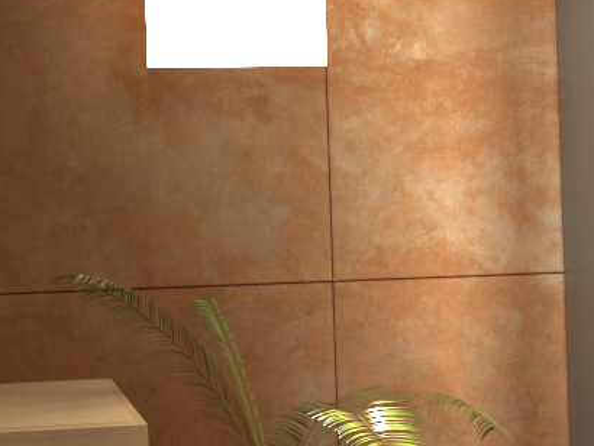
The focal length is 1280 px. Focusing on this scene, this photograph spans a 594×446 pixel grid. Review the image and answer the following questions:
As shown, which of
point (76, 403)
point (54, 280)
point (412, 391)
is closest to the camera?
point (76, 403)

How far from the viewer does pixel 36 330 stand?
4.05m

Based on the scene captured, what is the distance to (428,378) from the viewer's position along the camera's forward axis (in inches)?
171

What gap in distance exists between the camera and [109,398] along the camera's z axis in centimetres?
361

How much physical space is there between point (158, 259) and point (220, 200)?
28 cm

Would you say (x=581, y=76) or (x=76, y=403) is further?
(x=581, y=76)

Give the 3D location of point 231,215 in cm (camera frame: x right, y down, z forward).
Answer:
(-22, -3, 420)

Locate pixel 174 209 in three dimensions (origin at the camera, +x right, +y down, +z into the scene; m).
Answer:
(-0.40, -0.04, 4.16)

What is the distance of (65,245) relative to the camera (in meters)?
4.08

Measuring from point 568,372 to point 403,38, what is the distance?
4.15ft

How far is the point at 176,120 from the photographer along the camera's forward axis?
13.6ft

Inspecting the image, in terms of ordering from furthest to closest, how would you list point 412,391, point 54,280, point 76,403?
point 412,391 > point 54,280 > point 76,403

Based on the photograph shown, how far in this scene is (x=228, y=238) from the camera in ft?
13.8

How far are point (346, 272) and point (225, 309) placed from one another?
426 millimetres

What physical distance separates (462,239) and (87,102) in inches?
52.7

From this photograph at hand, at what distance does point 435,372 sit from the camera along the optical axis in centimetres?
436

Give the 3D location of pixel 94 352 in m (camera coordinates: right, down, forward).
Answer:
(-0.65, 0.42, 4.10)

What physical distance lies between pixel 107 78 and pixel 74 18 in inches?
8.7

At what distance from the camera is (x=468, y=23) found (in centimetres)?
440

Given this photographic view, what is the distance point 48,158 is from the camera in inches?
160

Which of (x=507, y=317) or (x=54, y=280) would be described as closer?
(x=54, y=280)

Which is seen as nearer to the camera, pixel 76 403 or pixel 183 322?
pixel 76 403

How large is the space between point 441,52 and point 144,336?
1376mm
